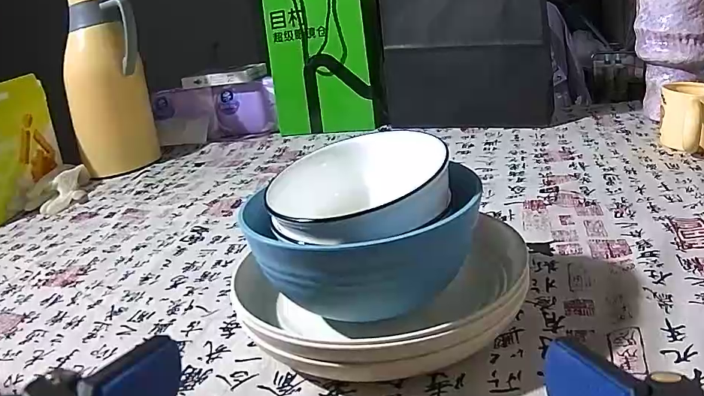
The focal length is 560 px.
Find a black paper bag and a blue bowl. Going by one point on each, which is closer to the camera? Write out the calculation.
Black paper bag: at (461, 28), depth ≈ 81.7 cm
Blue bowl: at (364, 269), depth ≈ 29.0 cm
Depths: 29.0 < 81.7
Answer: blue bowl
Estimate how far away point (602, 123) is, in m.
0.815
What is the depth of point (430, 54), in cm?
85.1
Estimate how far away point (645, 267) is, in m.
0.395
